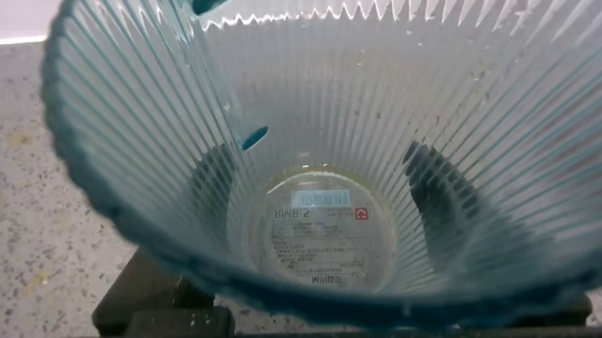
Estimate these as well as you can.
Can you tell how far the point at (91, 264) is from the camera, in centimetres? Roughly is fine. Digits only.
16
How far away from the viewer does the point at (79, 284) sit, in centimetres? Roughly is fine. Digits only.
15
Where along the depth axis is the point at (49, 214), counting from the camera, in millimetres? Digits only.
173
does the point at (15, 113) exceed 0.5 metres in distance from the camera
No
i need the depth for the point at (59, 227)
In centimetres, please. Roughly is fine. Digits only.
17
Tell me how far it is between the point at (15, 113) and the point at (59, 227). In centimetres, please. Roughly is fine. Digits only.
10
